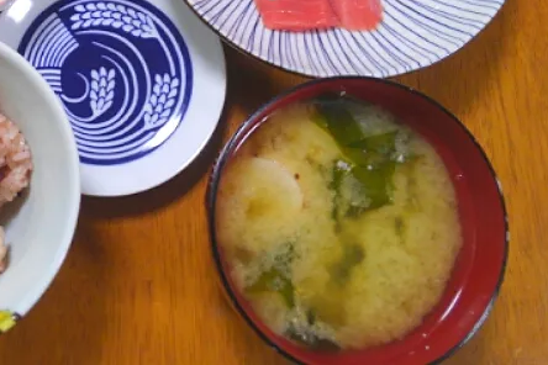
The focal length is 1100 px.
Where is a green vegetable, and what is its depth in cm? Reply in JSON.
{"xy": [358, 160], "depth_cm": 45.4}
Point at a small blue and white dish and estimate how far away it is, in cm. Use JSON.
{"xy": [121, 68], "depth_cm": 48.7}
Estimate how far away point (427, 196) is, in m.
0.451
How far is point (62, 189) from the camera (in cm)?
40.9
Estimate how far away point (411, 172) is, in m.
0.453
